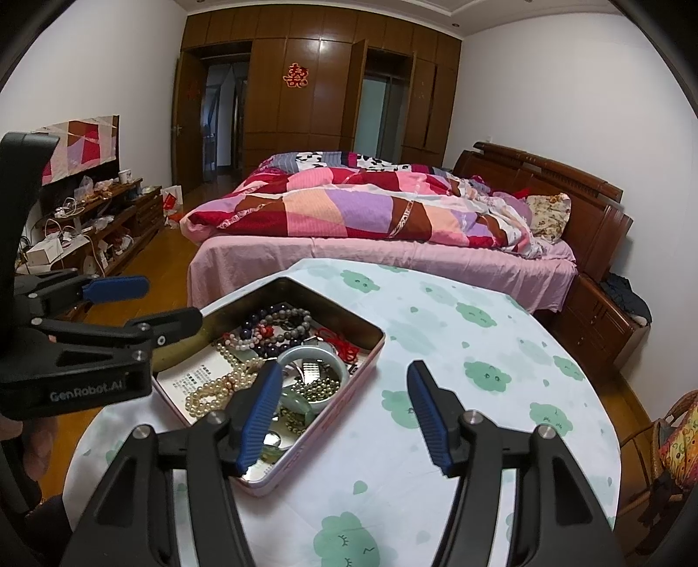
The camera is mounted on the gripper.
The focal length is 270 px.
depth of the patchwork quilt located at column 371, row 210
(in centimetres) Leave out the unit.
94
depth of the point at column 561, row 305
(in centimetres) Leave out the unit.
118
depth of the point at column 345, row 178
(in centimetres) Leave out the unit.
112
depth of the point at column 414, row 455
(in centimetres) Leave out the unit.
20
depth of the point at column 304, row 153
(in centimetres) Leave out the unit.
189
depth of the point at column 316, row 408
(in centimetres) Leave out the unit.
21
